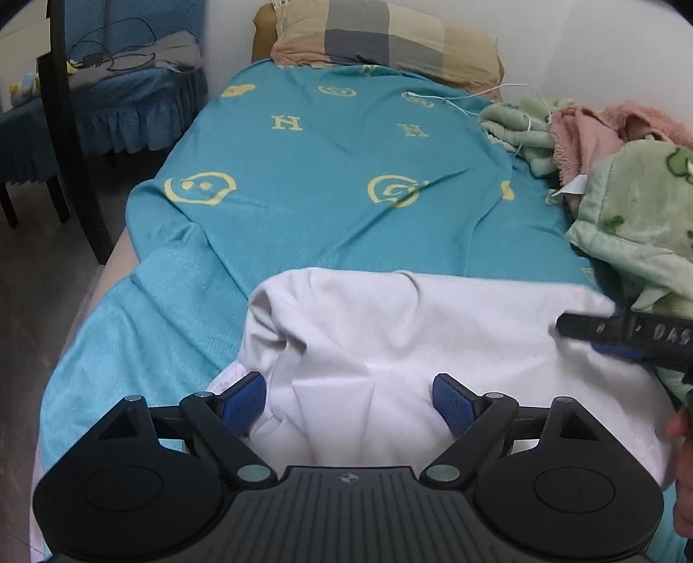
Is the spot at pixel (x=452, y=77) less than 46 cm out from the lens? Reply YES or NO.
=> NO
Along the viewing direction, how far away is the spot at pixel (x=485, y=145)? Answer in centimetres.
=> Its depth is about 48.3 cm.
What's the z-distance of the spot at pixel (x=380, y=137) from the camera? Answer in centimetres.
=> About 41.9 cm.
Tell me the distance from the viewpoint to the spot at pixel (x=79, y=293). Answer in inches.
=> Estimated at 23.8 in.
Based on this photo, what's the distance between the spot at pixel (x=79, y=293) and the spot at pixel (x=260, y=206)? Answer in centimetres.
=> 69.5 cm
